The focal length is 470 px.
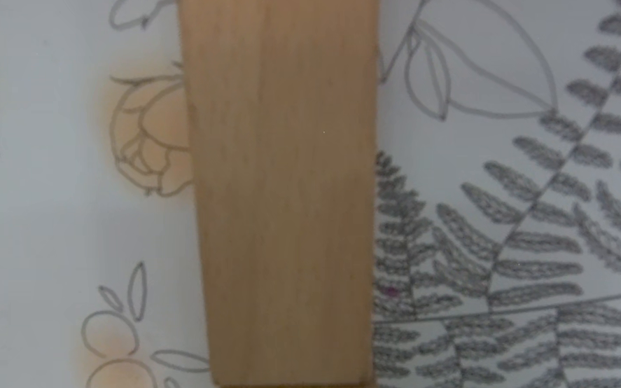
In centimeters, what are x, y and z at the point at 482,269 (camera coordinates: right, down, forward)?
(3.0, 1.3, 8.2)

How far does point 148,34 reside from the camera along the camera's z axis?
0.075 m

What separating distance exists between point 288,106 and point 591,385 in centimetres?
7.6

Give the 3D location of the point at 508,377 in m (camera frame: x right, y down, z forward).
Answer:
(0.037, 0.033, 0.086)

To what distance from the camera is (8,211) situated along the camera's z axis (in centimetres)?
7.9

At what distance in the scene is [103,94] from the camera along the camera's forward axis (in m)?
0.076

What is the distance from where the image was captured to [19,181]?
78mm

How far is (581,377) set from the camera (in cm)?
8.6

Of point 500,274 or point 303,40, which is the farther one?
point 500,274

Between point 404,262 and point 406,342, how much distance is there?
1.4 centimetres

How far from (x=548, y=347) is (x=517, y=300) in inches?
0.45

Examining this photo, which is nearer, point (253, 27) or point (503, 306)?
point (253, 27)

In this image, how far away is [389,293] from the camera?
0.082m

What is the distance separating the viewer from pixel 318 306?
67mm

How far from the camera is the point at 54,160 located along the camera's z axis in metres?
0.078

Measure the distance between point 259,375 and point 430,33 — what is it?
0.055 m

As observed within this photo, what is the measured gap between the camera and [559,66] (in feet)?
0.252

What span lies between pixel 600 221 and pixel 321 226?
5.1 centimetres

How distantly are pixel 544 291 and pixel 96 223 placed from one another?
7.9cm

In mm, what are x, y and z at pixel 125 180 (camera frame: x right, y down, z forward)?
(-31, -2, 78)
